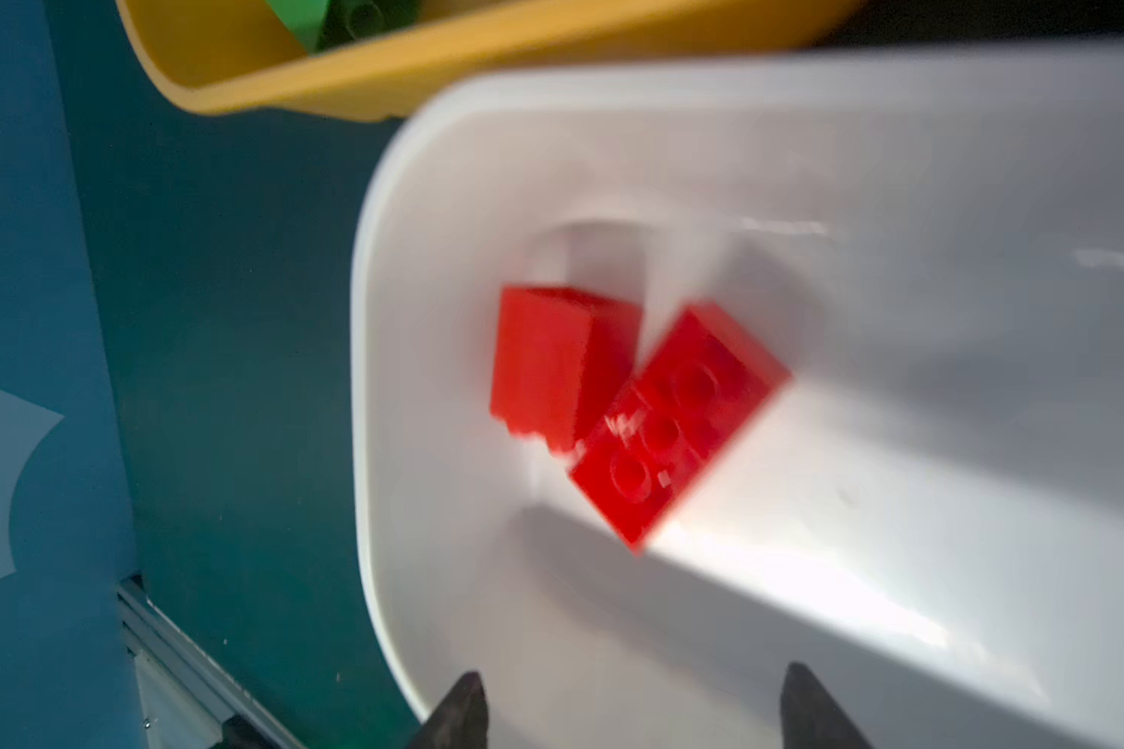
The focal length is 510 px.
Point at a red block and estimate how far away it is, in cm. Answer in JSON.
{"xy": [712, 375], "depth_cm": 12.7}
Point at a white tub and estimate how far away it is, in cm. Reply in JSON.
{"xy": [1022, 516], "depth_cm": 11.9}
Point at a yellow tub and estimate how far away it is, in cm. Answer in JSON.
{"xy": [221, 56], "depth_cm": 16.7}
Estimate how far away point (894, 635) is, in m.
0.139
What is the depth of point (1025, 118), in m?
0.065
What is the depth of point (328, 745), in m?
0.330
